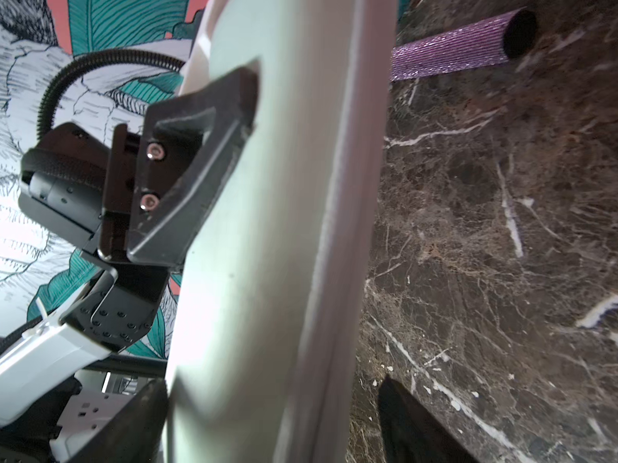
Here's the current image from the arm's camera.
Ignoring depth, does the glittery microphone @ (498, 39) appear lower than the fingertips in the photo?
No.
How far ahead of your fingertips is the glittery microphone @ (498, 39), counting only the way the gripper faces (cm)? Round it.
22 centimetres.
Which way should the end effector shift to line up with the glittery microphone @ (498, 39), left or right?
Right.
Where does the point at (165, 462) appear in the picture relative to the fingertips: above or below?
Below.
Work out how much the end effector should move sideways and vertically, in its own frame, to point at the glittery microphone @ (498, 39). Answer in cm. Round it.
Right: 19 centimetres, then up: 13 centimetres.
